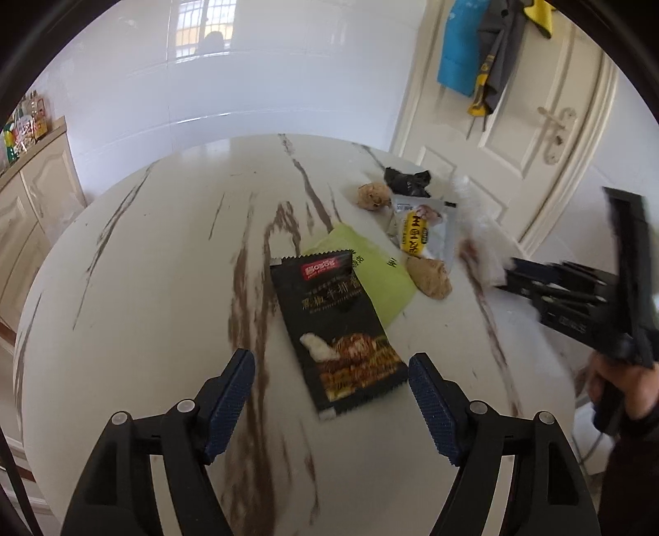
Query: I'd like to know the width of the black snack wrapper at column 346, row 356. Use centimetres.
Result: 5.2 centimetres
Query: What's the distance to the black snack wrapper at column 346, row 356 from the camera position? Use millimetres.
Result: 135 millimetres
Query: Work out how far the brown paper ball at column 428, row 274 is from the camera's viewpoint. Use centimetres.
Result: 18.1 centimetres
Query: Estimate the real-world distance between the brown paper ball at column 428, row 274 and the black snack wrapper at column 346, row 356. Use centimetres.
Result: 9.1 centimetres
